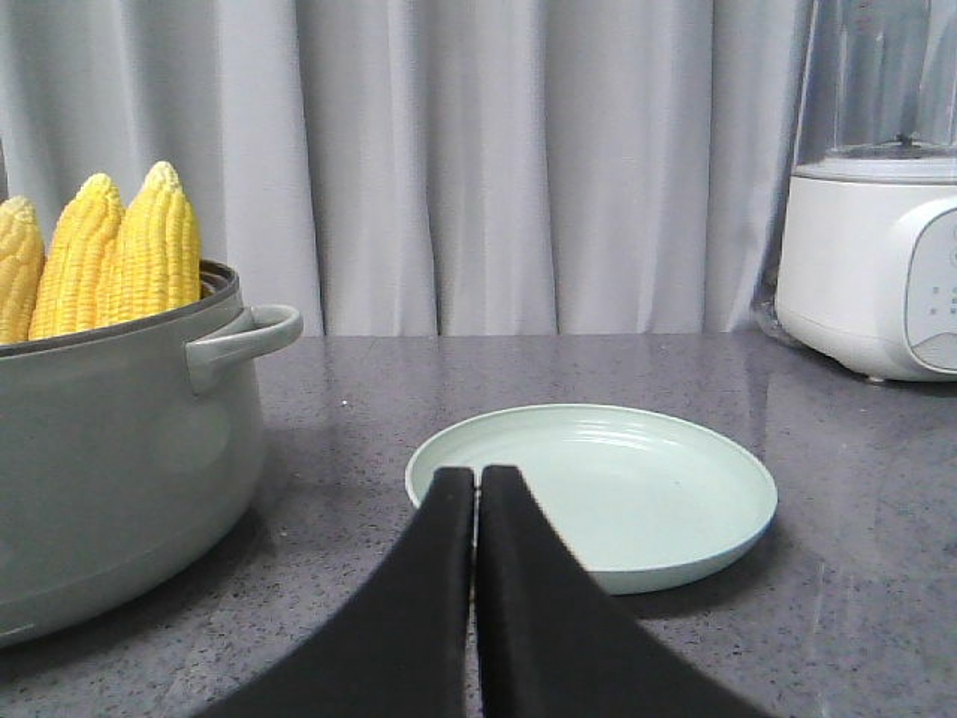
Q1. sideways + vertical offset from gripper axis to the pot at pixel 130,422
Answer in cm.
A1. The in-plane displacement from the gripper axis to the pot at pixel 130,422 amounts to 14.3 centimeters left and 7.4 centimeters down.

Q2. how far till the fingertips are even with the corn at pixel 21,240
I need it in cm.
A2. That'd be 32.9 centimeters.

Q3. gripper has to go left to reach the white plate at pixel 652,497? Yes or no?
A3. no

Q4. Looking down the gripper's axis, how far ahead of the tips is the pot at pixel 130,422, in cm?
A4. That'd be 17.7 centimeters.

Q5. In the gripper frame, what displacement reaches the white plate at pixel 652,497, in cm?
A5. It's 10.1 centimeters right, 16.7 centimeters down and 26.0 centimeters forward.

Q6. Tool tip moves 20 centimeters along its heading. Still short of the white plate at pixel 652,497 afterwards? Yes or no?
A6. yes

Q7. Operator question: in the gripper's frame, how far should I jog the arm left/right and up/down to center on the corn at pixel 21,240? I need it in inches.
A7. The sideways and vertical offset from the gripper's axis to the corn at pixel 21,240 is 10.4 inches left and 1.3 inches down.

